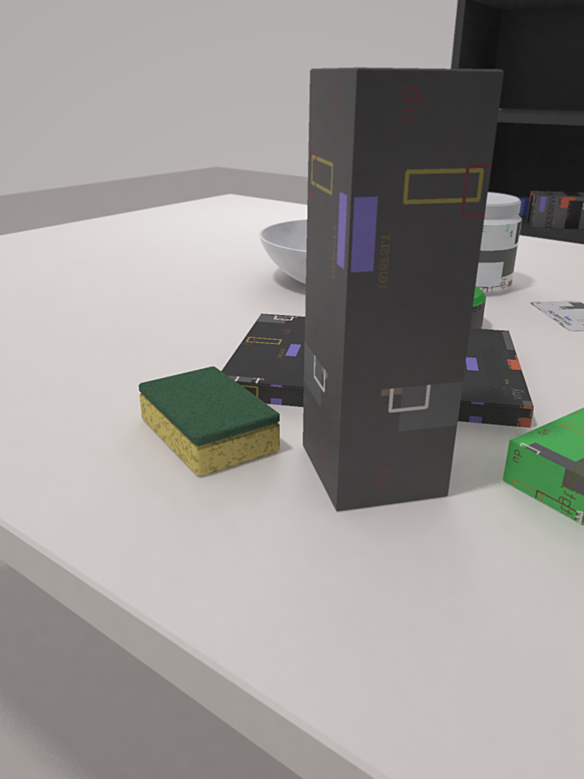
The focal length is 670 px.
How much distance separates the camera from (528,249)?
89.9cm

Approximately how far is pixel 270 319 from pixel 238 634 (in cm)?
35.0

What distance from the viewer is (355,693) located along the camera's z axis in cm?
25.0

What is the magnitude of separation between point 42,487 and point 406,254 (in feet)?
0.770

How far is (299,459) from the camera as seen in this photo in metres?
0.403

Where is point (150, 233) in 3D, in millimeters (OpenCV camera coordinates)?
(-205, -225, 965)

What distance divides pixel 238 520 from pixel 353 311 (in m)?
0.125

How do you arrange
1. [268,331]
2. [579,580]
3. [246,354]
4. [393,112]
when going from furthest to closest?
1. [268,331]
2. [246,354]
3. [579,580]
4. [393,112]

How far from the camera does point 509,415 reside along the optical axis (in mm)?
441

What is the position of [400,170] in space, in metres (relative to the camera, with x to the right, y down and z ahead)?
(0.046, -0.094, 0.285)

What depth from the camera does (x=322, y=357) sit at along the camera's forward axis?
1.154 ft

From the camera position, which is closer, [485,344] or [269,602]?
[269,602]

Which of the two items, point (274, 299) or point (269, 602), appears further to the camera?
point (274, 299)

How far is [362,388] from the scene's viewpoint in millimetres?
326

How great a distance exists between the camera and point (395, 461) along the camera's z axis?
34.9 cm

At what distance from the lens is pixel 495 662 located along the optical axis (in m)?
0.264

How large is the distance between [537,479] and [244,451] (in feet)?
0.542

